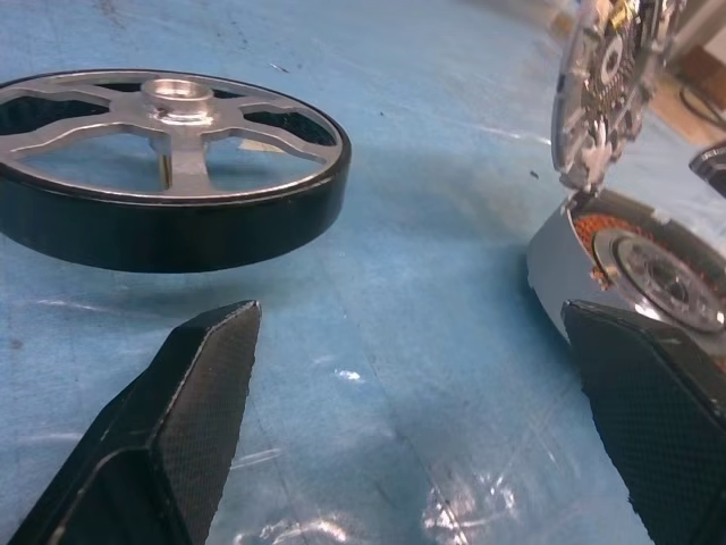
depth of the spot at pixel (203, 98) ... 122 mm
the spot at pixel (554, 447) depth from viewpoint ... 140 mm
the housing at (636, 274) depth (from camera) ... 155 mm
